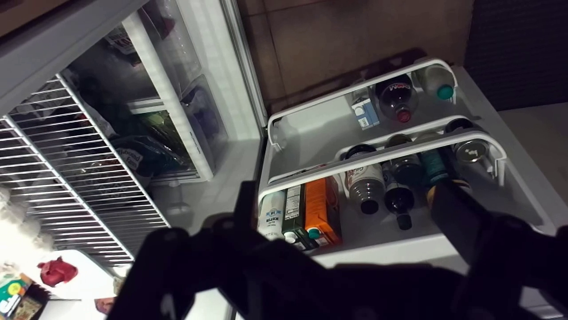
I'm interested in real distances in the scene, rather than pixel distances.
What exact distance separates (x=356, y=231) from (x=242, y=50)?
736 millimetres

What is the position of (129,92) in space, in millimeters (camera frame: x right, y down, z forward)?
(-502, -219, 1046)

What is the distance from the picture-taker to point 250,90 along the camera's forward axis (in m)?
1.257

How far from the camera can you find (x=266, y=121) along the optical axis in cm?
135.8

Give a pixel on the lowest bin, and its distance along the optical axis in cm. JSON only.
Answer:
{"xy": [305, 133], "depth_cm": 125.4}

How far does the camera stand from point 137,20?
2.710 ft

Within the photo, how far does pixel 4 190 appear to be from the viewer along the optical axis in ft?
2.080

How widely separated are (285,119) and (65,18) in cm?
89.0

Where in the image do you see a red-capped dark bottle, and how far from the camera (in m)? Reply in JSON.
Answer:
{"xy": [397, 99], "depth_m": 0.958}

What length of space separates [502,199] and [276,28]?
0.875 meters

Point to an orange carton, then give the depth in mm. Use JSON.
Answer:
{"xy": [318, 209], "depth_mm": 783}

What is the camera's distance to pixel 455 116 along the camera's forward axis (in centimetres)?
81.2

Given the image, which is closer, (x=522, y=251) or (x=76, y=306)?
(x=522, y=251)

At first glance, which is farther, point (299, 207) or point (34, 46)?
point (299, 207)

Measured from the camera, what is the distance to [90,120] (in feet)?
2.184

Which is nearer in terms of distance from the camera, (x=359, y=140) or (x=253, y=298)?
(x=253, y=298)

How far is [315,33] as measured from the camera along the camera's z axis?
3.830 feet

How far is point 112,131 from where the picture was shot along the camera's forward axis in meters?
0.977

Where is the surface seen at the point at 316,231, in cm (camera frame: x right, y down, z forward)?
(7.2, 16.6, 76.6)

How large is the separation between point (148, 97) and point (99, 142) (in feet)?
1.020
